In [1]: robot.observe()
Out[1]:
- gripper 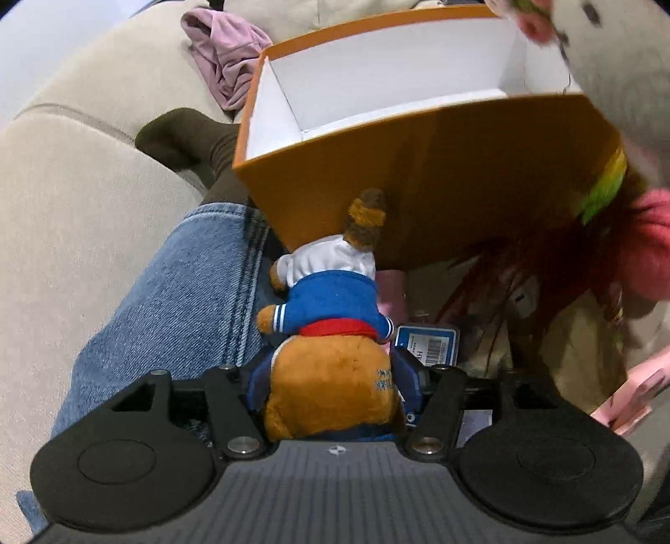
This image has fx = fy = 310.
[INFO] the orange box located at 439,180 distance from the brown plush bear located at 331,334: 0.095 m.
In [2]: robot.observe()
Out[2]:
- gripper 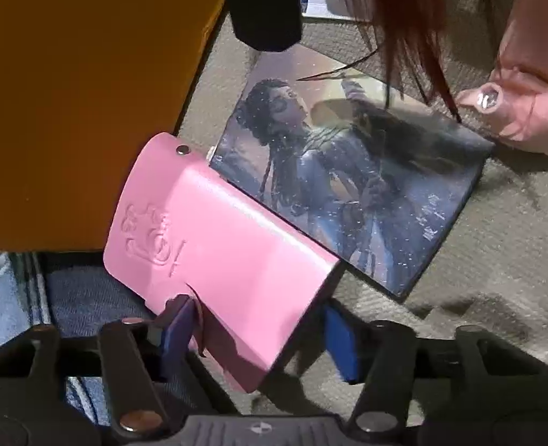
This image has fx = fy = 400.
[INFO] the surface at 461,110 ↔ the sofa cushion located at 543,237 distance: 0.051 m.
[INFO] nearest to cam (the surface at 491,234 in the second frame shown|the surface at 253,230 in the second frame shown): The surface at 491,234 in the second frame shown.
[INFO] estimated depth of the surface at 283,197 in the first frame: 0.153 m.
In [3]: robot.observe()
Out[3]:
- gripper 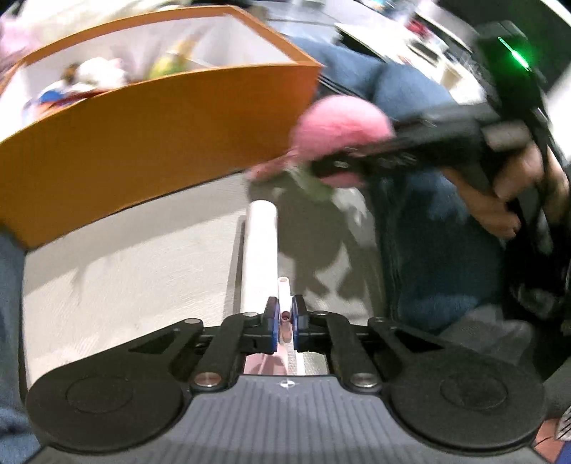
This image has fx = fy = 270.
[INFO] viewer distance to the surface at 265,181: 0.275 m.
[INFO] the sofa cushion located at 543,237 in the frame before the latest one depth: 0.111 m.
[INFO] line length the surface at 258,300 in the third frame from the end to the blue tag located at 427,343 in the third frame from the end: 0.100 m.
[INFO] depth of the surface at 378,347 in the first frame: 0.145 m.
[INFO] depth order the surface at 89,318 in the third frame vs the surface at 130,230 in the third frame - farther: The surface at 130,230 in the third frame.
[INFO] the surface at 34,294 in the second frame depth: 0.178 m.
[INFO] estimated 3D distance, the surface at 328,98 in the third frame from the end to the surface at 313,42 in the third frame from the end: 0.070 m.
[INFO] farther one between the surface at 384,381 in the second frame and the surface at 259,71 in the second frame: The surface at 259,71 in the second frame.
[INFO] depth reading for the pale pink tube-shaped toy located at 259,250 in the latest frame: 0.186 m.
